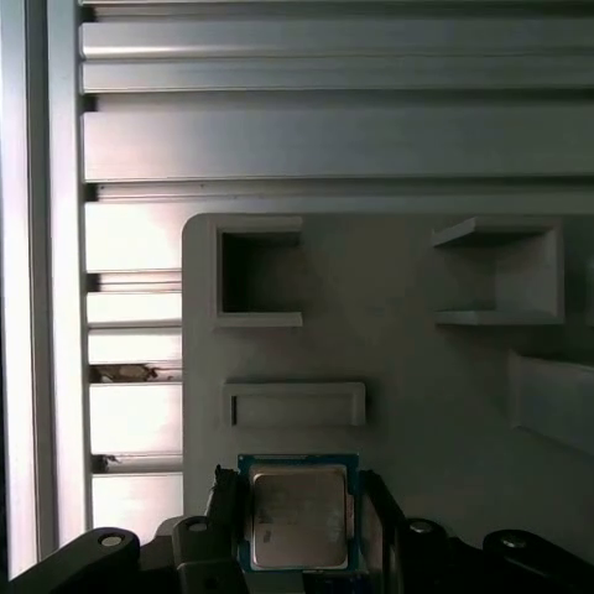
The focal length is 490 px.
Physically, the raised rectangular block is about 57 mm in length.
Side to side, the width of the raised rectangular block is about 19 mm.
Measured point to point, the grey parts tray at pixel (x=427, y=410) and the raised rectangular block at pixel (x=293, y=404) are 59 mm apart.
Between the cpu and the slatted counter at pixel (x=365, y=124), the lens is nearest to the cpu.
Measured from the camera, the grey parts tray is 210 mm away.
